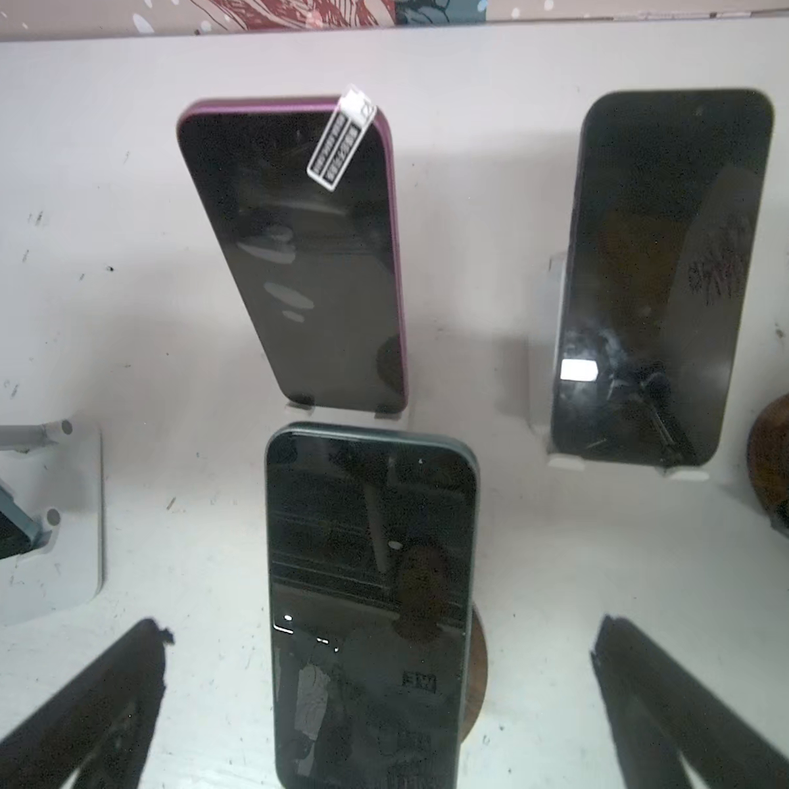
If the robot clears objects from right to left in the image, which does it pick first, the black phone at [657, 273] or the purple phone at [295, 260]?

the black phone

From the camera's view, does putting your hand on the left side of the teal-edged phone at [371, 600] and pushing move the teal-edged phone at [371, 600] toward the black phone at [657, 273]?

yes

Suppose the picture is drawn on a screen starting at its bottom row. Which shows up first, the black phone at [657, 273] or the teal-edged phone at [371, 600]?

the teal-edged phone

